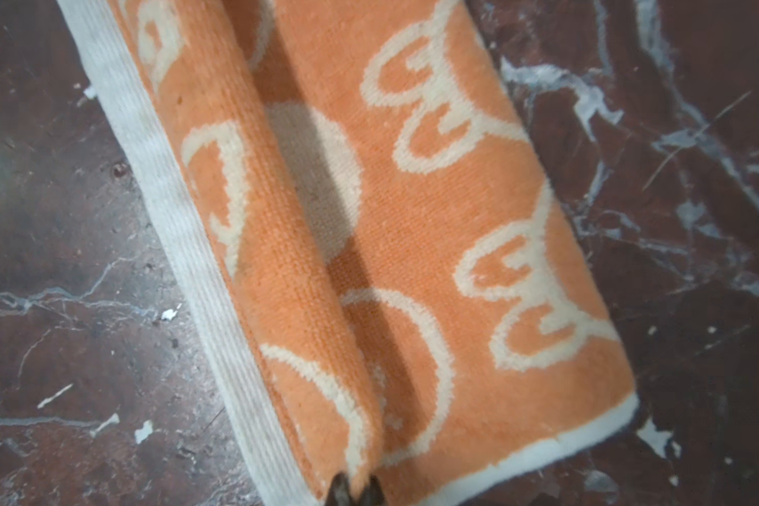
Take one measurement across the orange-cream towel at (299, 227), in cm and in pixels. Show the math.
Actual span ≈ 12.0 cm
Edges: (177, 278), (526, 135)
Span in the image = sqrt((526 - 177)^2 + (278 - 135)^2) = 377 px
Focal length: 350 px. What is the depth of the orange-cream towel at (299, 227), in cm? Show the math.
Depth = focal length * actual span / span in the image = 350 * 12.0 / 377 = 11.1 cm
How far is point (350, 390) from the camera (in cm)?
8.6
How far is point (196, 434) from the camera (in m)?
0.124
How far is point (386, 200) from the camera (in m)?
0.104
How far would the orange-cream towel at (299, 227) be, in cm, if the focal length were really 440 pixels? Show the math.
Depth = focal length * actual span / span in the image = 440 * 12.0 / 377 = 14.0 cm
